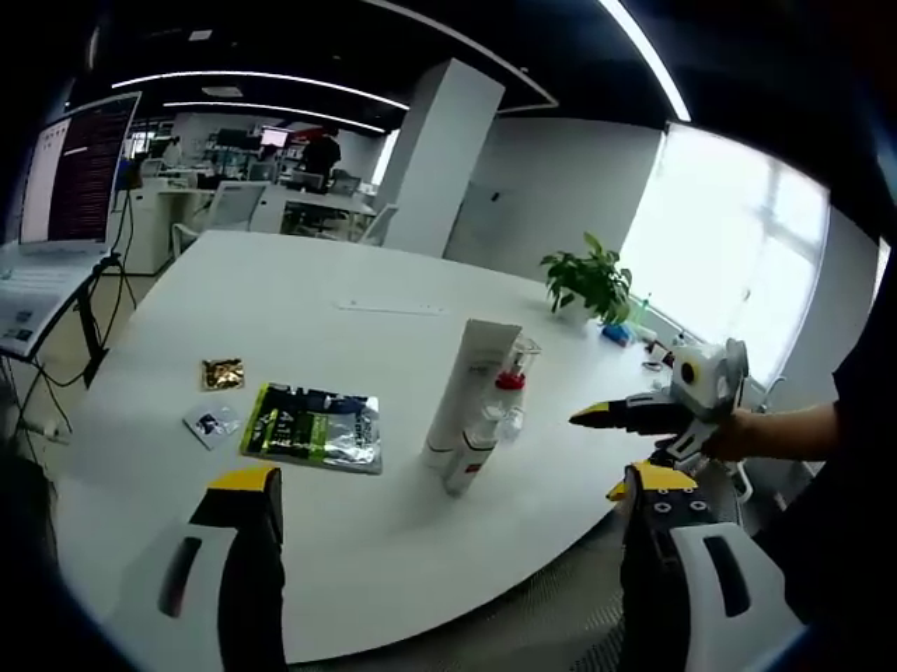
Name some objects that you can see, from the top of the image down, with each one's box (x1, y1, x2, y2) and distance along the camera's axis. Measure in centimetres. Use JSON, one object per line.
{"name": "computer monitor", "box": [261, 126, 290, 148], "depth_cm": 349.6}
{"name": "white office chair", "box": [248, 161, 278, 182], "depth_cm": 262.7}
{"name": "white office chair", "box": [289, 171, 324, 189], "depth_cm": 294.3}
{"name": "white office chair", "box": [171, 181, 269, 259], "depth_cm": 126.7}
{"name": "white office chair", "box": [357, 204, 398, 246], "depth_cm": 204.0}
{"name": "green potted plant", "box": [540, 232, 632, 325], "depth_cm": 102.2}
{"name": "white squeeze tube", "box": [423, 319, 521, 472], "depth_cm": 26.0}
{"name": "gold foil packet", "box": [202, 358, 244, 391], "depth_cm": 31.3}
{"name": "green black snack packet", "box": [241, 384, 383, 475], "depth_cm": 30.5}
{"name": "small white packet", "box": [184, 402, 242, 449], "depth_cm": 24.2}
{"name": "small white bottle", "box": [443, 405, 505, 496], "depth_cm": 26.0}

